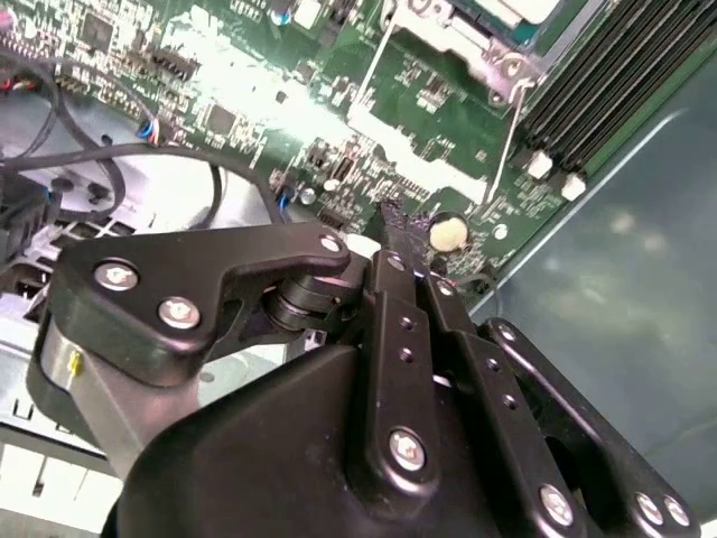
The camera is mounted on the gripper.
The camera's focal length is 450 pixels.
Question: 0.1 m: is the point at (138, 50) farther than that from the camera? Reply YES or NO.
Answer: YES.

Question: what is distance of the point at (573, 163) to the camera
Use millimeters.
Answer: About 200 mm from the camera.

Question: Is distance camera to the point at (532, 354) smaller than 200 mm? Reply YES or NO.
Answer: YES.

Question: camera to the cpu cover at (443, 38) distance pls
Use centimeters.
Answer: Maybe 17.6 cm.

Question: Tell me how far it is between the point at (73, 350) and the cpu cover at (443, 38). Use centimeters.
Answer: roughly 16.9 cm

